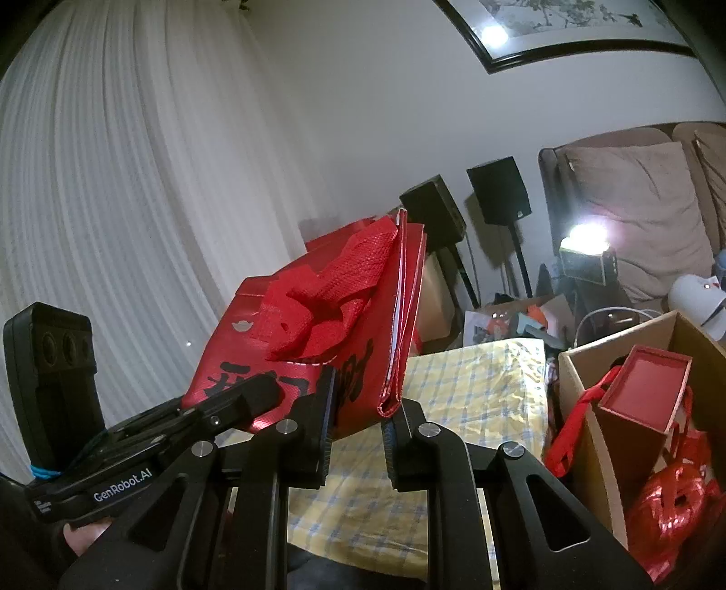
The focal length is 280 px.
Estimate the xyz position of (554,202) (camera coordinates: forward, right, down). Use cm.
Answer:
(83.3, 76.8, -38.6)

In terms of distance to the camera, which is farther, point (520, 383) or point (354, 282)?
point (520, 383)

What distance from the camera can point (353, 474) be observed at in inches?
12.78

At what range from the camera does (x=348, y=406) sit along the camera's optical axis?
0.329 feet

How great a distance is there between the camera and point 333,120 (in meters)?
1.12

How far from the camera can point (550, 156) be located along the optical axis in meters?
0.76

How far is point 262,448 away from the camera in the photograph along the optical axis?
0.07m

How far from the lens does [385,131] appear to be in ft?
3.47

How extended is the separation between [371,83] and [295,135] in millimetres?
429

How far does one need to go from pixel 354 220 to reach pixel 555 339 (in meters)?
1.01

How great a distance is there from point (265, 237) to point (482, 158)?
88.5cm

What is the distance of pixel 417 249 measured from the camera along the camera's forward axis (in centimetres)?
13.4

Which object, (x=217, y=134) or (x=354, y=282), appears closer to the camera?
(x=354, y=282)

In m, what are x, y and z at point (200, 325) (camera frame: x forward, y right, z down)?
(0.660, -0.413, 0.063)

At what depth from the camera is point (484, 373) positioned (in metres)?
0.40

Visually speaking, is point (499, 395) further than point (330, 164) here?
No

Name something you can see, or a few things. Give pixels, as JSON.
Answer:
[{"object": "red gift box", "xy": [645, 395]}, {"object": "red bag", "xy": [318, 327]}, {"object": "open cardboard box", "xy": [599, 452]}]

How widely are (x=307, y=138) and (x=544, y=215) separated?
1.14m
